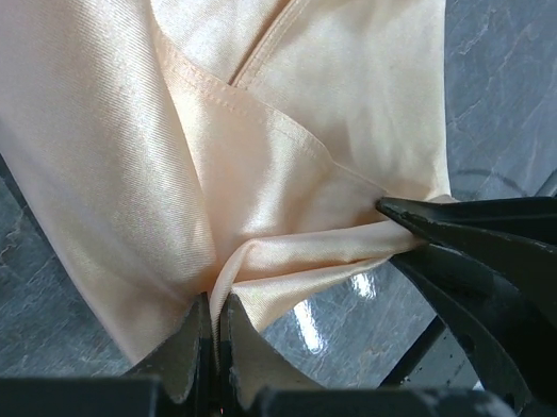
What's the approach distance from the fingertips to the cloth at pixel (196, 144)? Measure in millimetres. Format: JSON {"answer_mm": 51}
